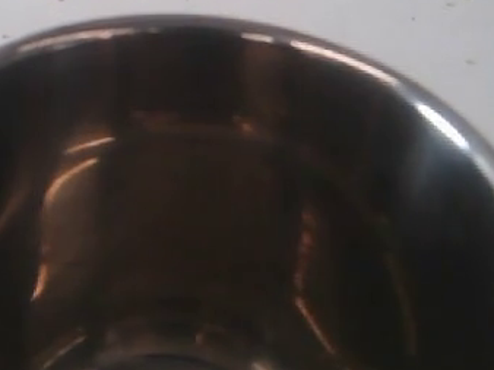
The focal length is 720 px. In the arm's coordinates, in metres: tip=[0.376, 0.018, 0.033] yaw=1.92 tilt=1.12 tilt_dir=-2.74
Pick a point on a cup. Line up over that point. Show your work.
Cup: at (192, 252)
Going straight down, the gripper lands at: (172, 305)
Gap right in the image ≈ 0.004 m
Gap up in the image ≈ 0.006 m
Image right, in the arm's axes = (cos(yaw), sin(yaw)) = (cos(1.92), sin(1.92)) = (-0.342, 0.940)
Image up, in the arm's axes = (-sin(yaw), cos(yaw)) = (-0.940, -0.342)
Move = gap right × image right + gap up × image up = 0.004 × (-0.342, 0.940) + 0.006 × (-0.940, -0.342) = (-0.007, 0.002) m
Goal = tip + move = (0.376, 0.018) + (-0.007, 0.002) = (0.369, 0.020) m
Length of the move = √((-0.007)² + 0.002²) = 0.007 m
Lined up to begin with (within 0.02 m)? 0.007 < 0.02, so yes
